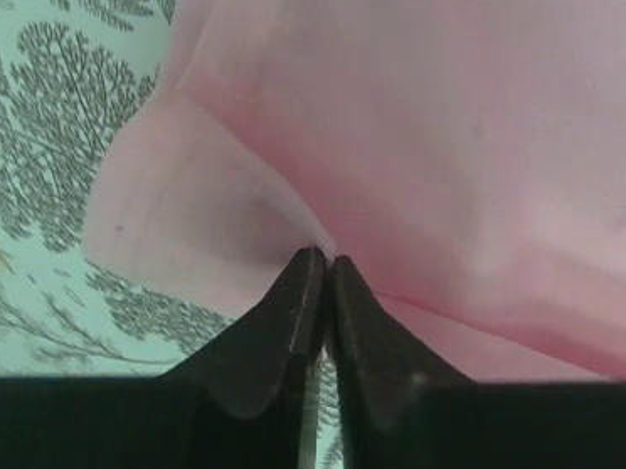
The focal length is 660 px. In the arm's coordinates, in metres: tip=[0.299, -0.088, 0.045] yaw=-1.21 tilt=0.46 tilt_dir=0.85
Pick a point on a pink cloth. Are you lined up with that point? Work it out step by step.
Pink cloth: at (529, 44)
Where the gripper would land: (348, 215)
Error right in the image ≈ 0.039 m
Error up in the image ≈ 0.047 m
Image right, in the arm's axes = (cos(yaw), sin(yaw)) = (cos(-1.21), sin(-1.21)) = (0.353, -0.936)
Image up, in the arm's axes = (-sin(yaw), cos(yaw)) = (0.936, 0.353)
Move = error right × image right + error up × image up = 0.039 × (0.353, -0.936) + 0.047 × (0.936, 0.353) = (0.058, -0.020) m
Target = tip + move = (0.299, -0.088) + (0.058, -0.020) = (0.357, -0.108) m
Distance to move = √(0.058² + (-0.020)²) = 0.061 m
Lined up (within 0.02 m)? 0.061 ≥ 0.02, so no
